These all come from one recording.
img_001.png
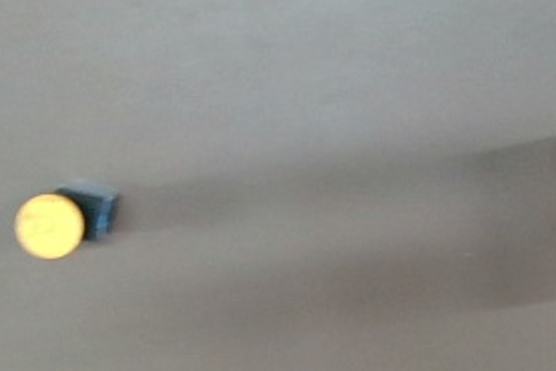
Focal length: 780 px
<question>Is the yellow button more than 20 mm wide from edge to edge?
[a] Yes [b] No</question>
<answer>[a] Yes</answer>
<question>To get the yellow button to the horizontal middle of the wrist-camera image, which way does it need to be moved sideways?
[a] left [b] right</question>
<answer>[b] right</answer>
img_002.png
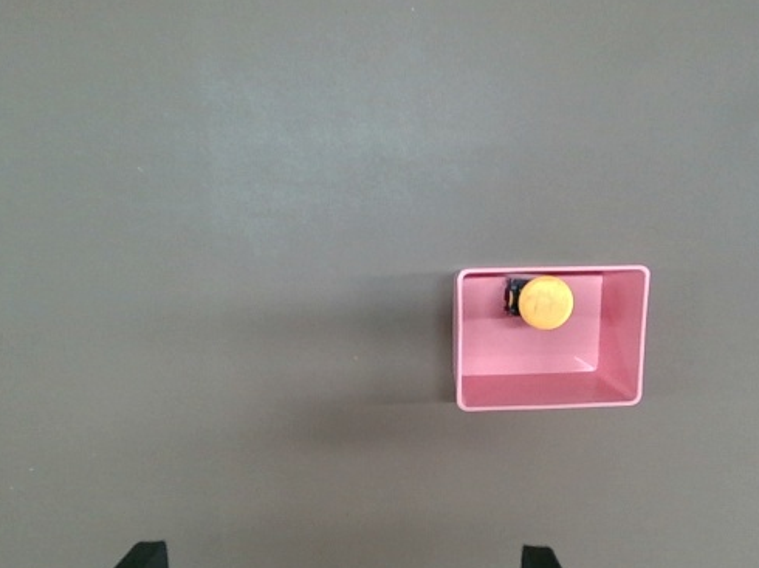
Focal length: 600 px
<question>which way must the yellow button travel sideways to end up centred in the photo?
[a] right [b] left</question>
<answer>[b] left</answer>
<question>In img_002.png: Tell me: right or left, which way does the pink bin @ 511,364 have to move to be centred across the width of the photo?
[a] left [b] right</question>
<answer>[a] left</answer>
